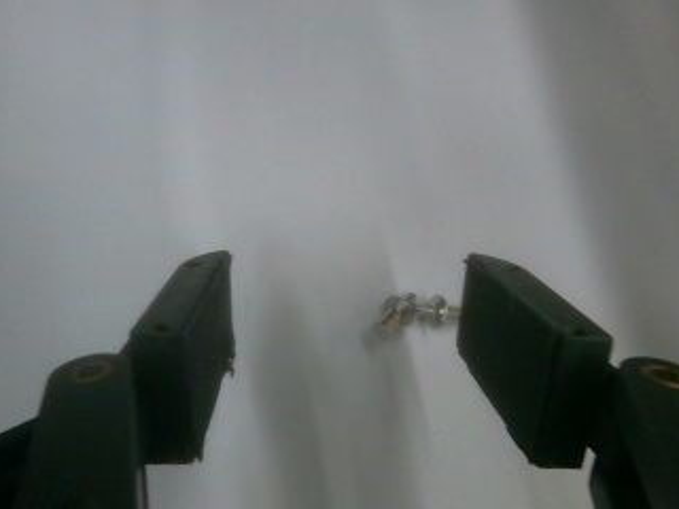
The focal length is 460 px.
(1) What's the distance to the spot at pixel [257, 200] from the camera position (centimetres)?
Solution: Maybe 13.0 cm.
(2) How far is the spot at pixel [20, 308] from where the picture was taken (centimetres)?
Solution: It's 11.3 cm away.
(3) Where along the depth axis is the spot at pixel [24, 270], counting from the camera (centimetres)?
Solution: The depth is 11.5 cm.
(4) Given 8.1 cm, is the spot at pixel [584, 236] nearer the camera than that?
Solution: no
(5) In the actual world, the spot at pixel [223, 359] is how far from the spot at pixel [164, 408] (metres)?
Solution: Roughly 0.026 m in a straight line.
